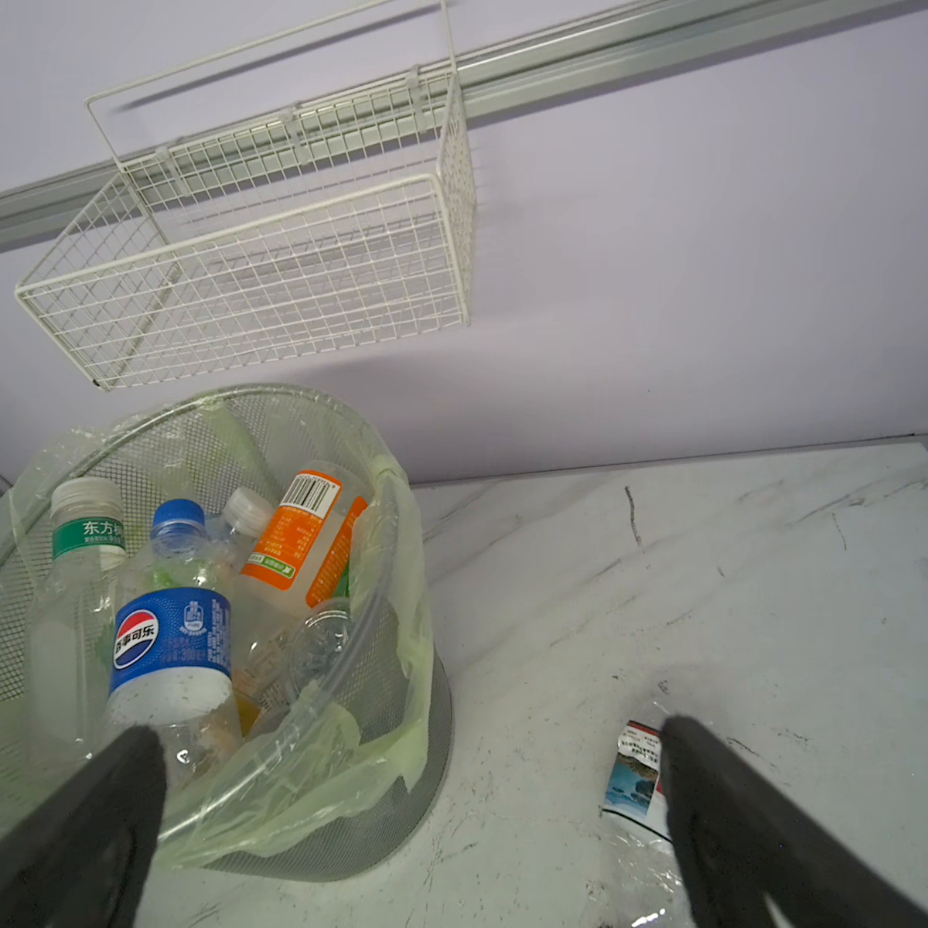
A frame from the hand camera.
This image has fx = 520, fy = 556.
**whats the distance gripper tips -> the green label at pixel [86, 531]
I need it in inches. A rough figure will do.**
It's 12 in.

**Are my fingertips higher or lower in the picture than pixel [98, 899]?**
In the picture, the fingertips appear higher than pixel [98, 899].

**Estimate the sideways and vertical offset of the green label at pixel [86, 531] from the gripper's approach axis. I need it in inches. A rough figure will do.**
To center the green label at pixel [86, 531] on the tool axis, the gripper moves 8 in to the left and 4 in down.

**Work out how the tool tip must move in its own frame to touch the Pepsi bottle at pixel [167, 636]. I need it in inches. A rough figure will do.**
The fingertips will meet the Pepsi bottle at pixel [167, 636] after a gripper-frame move of 5 in to the left, 4 in down and 5 in forward.

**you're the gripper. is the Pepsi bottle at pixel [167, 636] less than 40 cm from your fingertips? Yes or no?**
yes

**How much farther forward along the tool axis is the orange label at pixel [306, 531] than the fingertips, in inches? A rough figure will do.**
It's 8 in.

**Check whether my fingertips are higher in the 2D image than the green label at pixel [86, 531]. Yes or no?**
No.

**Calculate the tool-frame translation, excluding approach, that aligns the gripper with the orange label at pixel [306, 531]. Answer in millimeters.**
Move the gripper 63 mm to the left and 99 mm down.

